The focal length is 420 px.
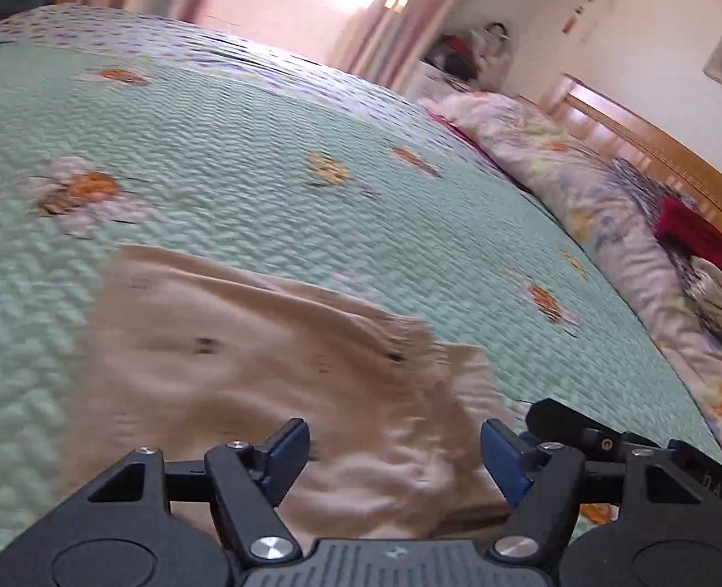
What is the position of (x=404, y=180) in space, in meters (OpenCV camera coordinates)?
(0.070, -0.188, 0.672)

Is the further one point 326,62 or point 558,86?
point 326,62

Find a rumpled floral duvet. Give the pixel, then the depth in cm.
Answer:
(585, 182), 100.6 cm

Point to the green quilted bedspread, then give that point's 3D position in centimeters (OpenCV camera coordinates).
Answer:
[212,126], at (-20.3, -22.7, 50.9)

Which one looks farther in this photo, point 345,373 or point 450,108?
point 450,108

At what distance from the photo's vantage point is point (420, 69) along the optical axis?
2230 mm

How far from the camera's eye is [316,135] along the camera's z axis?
2.158 feet

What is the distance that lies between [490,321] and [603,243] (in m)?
0.69

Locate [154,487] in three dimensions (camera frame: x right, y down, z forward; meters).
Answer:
(-0.047, 0.041, 0.077)

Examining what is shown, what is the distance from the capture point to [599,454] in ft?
0.50

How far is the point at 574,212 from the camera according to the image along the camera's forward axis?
1.00 m

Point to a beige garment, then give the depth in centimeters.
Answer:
[257, 344], 24.0 centimeters

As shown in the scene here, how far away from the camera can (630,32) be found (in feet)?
4.86

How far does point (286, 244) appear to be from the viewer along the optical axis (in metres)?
0.37

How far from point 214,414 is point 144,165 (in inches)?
11.44

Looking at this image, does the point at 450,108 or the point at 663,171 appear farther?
the point at 450,108

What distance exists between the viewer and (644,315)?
0.77 m

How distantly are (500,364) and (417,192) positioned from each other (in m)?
0.36

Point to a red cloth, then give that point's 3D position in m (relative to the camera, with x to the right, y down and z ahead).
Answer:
(697, 238), at (0.791, -0.152, 0.748)

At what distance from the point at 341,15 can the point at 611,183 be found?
1964 mm

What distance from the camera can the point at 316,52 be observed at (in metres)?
2.22
